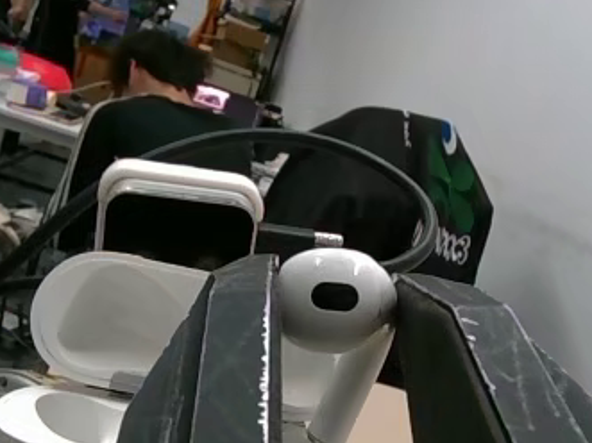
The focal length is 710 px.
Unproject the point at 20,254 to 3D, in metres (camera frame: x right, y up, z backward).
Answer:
(-0.092, -0.011, -0.235)

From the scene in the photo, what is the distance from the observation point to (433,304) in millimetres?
85

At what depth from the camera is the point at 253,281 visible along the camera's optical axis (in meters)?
0.084

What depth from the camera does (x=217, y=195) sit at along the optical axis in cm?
18.6

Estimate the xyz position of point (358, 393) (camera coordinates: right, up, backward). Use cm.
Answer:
(1.1, -3.1, -12.7)

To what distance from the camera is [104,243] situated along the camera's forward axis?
7.35 inches

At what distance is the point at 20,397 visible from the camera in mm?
146

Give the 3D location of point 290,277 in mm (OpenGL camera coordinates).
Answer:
(-1, -8, -103)

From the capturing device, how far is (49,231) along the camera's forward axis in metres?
0.230

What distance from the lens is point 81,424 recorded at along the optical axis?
147 mm

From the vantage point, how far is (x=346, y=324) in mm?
102

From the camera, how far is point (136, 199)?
0.182 m
